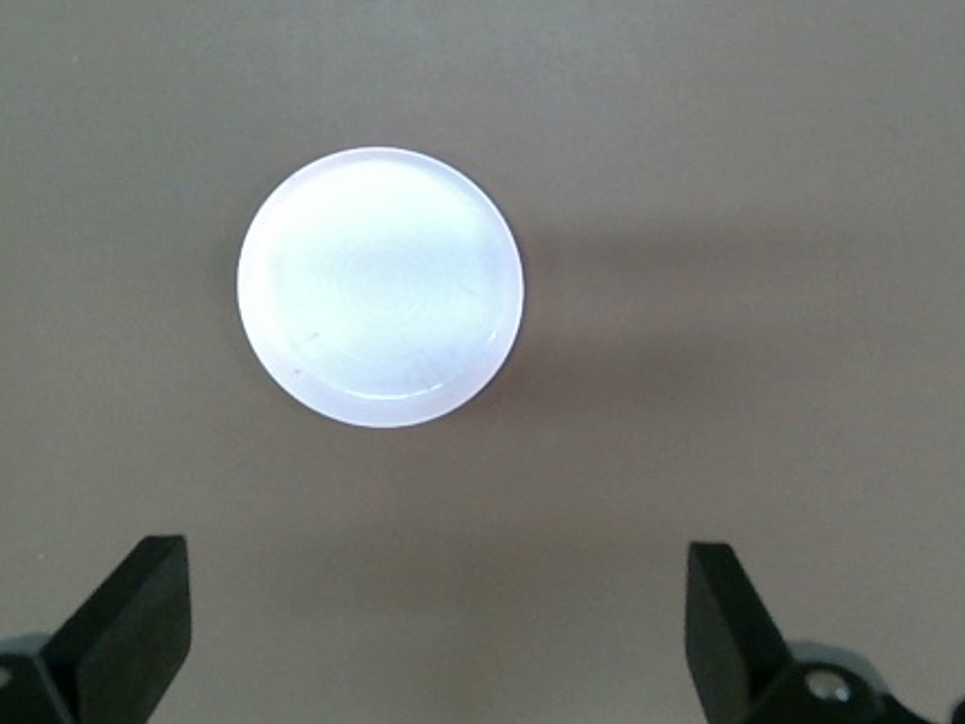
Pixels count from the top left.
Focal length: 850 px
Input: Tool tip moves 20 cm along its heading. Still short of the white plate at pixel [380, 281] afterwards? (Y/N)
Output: Y.
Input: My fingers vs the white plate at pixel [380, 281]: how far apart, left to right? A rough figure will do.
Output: From here, 6 cm left.
